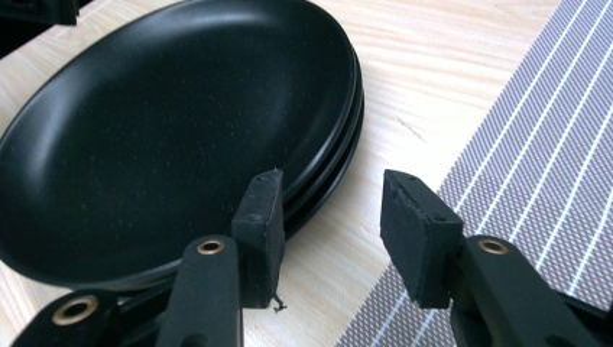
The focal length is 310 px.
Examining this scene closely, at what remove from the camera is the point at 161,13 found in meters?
0.239

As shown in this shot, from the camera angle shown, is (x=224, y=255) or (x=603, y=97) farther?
(x=603, y=97)

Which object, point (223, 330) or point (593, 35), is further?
point (593, 35)

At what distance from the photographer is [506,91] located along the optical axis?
188mm

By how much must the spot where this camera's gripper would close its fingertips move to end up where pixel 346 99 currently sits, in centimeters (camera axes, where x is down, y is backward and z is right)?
(-4.6, -4.4, 1.1)

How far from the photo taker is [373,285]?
0.475 ft

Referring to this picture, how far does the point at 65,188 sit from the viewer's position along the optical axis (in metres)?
0.193

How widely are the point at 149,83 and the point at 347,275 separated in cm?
19.2

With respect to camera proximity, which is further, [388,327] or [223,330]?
[388,327]

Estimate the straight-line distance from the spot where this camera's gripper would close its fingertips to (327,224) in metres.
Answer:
0.058

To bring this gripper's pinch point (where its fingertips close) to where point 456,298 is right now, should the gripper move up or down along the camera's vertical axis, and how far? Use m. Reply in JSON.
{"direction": "down", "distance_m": 0.020}

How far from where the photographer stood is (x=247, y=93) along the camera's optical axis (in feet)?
0.655

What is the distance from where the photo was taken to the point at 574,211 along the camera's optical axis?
143 millimetres

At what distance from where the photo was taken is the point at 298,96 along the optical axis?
18.9 centimetres

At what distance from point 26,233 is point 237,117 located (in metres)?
0.128

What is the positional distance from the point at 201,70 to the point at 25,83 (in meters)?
0.240

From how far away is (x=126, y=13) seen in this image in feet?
1.213

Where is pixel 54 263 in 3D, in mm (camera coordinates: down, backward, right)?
(42, -147, -119)

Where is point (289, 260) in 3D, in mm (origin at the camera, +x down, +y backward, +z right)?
(44, -160, -8)

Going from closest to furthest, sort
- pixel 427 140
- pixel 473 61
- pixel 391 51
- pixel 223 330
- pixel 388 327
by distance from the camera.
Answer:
pixel 223 330, pixel 388 327, pixel 427 140, pixel 473 61, pixel 391 51

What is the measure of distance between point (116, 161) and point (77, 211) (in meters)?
0.038

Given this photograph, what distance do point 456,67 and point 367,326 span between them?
0.172m

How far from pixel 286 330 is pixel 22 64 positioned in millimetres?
413

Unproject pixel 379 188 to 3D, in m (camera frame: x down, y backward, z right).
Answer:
(0.008, -0.171, 0.041)

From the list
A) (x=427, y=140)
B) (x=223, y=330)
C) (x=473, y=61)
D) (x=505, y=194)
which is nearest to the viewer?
(x=223, y=330)

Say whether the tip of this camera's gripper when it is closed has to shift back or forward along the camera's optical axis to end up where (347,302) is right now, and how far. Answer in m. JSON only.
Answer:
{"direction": "forward", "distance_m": 0.031}

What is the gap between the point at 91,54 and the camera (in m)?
0.233
